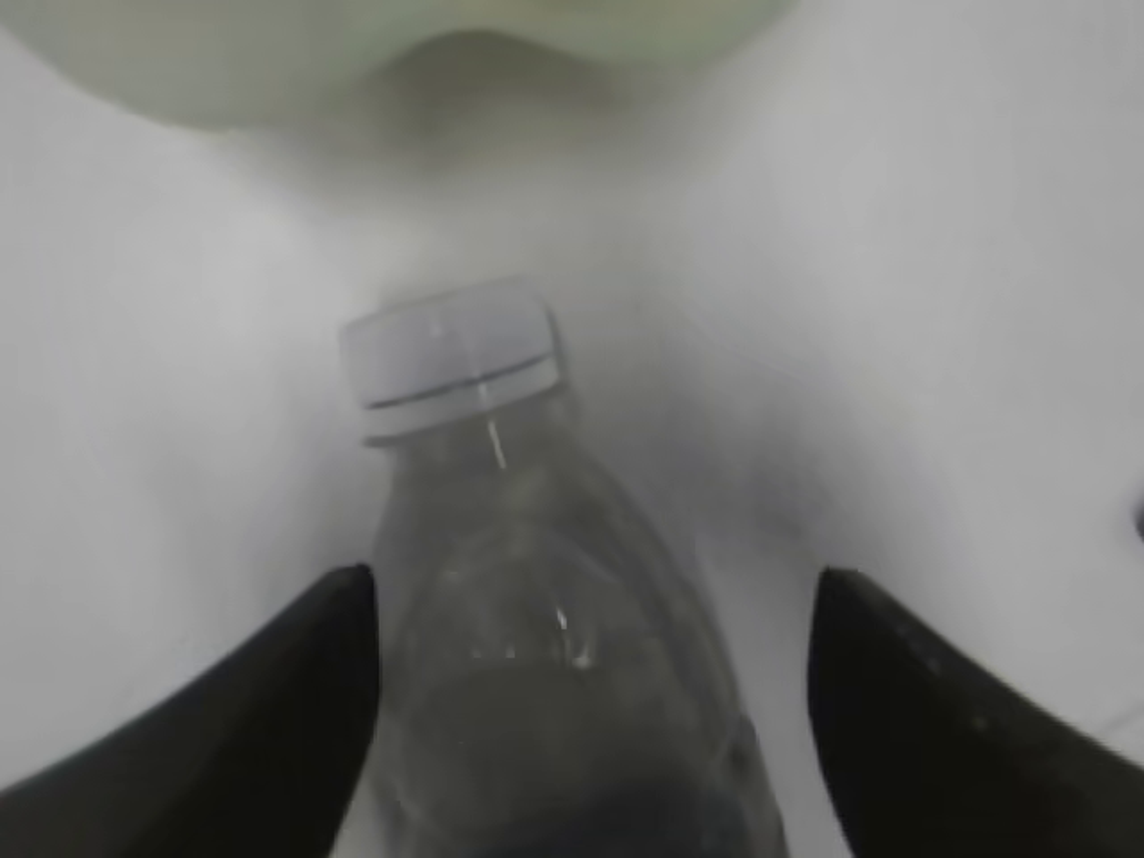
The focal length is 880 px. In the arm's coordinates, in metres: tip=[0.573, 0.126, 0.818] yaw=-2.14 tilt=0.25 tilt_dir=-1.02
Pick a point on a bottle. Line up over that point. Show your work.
Bottle: pixel (535, 714)
Spot straight below the gripper: (564, 562)
Gap right in the picture ≈ -0.005 m
Gap up in the picture ≈ -0.027 m
Picture right, in the arm's axes = (cos(yaw), sin(yaw)) = (cos(-2.14), sin(-2.14)) = (-0.539, -0.842)
Picture up, in the arm's axes = (-sin(yaw), cos(yaw)) = (0.842, -0.539)
Move = gap right · picture right + gap up · picture up = -0.005 · (-0.539, -0.842) + (-0.027) · (0.842, -0.539) = (-0.020, 0.019) m
New position = tip + move = (0.573, 0.126) + (-0.020, 0.019) = (0.553, 0.145) m
Distance to move = √((-0.020)² + 0.019²) = 0.028 m
Already lined up (within 0.02 m)? 0.028 ≥ 0.02, so no
